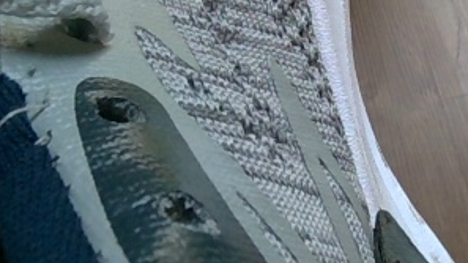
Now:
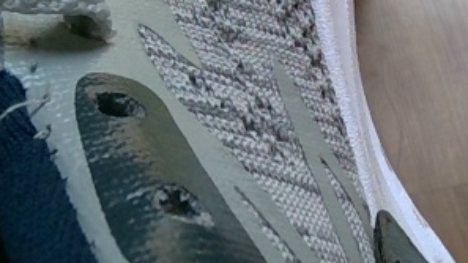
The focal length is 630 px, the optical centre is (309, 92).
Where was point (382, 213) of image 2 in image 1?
on the gripper
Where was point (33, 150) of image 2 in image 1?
on the gripper
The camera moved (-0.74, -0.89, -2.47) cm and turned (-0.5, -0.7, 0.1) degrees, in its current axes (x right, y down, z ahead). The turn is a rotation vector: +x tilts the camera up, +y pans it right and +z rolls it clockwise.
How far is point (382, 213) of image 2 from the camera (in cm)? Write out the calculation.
Match in image 1: it moves with the camera, so can't triangulate
Depth ≈ 9.4 cm
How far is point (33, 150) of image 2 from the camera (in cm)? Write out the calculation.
Match in image 1: it moves with the camera, so can't triangulate
Depth ≈ 6.0 cm
